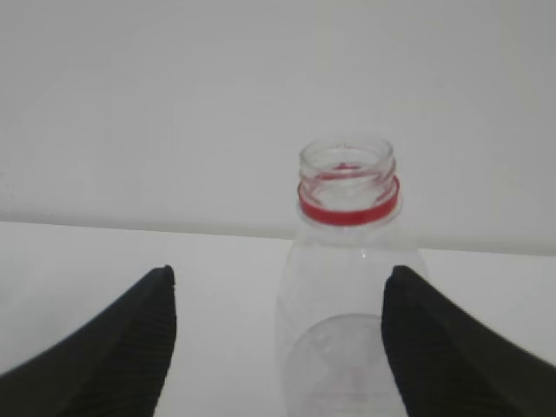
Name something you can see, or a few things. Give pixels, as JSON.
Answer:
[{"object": "bottle", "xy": [347, 261]}]

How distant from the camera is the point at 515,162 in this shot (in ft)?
1.266

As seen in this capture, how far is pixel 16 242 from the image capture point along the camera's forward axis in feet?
1.787

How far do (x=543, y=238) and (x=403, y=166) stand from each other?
15.3 centimetres

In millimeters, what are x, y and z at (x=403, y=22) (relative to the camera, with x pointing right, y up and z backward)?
(100, 139, -349)

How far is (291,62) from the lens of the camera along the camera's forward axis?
0.388 metres

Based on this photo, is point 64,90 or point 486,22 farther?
point 64,90

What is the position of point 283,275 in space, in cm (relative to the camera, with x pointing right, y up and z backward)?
(0.4, -8.3, -42.3)

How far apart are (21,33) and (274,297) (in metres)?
0.370

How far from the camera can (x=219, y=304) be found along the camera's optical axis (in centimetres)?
40.1

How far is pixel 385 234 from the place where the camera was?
457 mm

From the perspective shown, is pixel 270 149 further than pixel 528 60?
Yes

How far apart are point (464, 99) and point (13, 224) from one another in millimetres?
583

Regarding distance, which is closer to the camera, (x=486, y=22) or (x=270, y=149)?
(x=486, y=22)

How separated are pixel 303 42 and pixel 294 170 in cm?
13.0

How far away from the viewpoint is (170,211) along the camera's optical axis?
1.695ft

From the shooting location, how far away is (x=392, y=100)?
15.08 inches

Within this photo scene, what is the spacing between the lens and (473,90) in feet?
1.191
